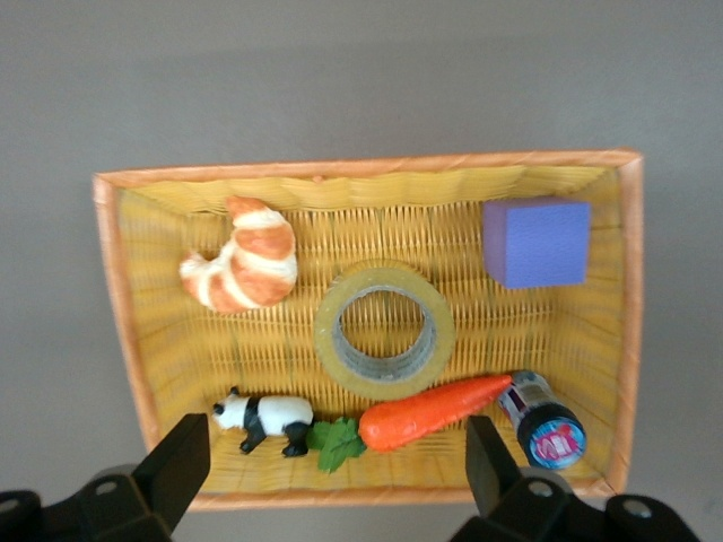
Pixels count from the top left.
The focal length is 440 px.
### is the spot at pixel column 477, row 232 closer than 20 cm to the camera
no

